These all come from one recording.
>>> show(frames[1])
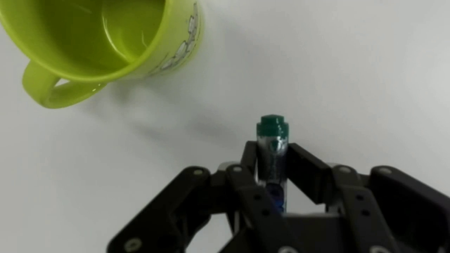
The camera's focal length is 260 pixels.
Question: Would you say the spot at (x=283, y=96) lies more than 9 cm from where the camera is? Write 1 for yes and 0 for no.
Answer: 1

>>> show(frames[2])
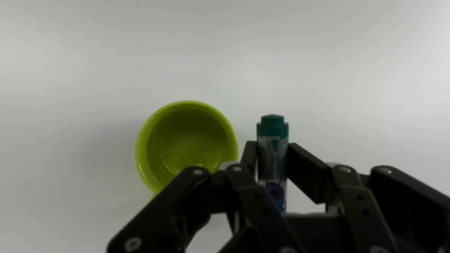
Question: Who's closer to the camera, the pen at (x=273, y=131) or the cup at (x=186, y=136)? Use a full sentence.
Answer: From the camera's viewpoint, the closer of the pen at (x=273, y=131) and the cup at (x=186, y=136) is the pen.

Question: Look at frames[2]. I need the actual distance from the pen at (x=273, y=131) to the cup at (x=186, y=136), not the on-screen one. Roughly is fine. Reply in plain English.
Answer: Straight-line distance, the pen at (x=273, y=131) to the cup at (x=186, y=136): 17 cm.

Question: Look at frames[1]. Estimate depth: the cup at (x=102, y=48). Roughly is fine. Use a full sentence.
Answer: The z-distance from the camera to the cup at (x=102, y=48) is 19 cm.

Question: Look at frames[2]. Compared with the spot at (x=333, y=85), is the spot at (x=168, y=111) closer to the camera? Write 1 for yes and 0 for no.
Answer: 1

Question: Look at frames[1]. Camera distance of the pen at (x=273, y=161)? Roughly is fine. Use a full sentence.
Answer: The distance between the lens and the pen at (x=273, y=161) is 16 cm.

